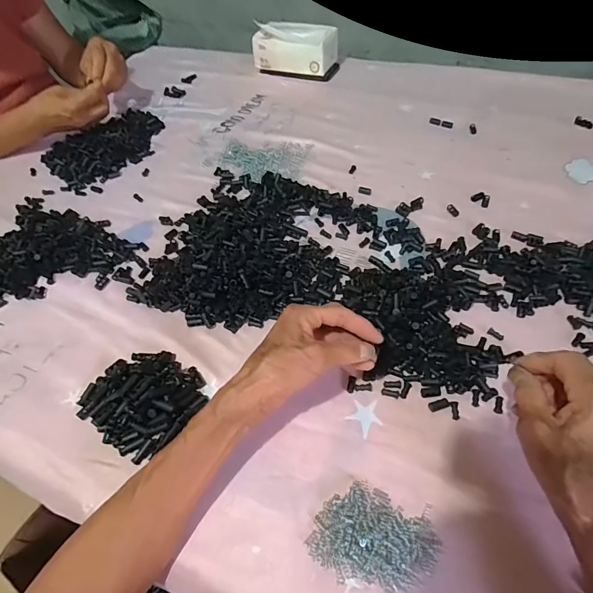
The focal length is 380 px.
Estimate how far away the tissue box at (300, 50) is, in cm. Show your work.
Opposite edges: (252, 46), (338, 53)
Physical span ≈ 18.6 cm
Span in pixels = √((338 − 252)² + (53 − 46)²) = 86 px
Distance from the camera = focal length × physical span / span in pixels = 380 × 18.6 / 86 = 82.2 cm
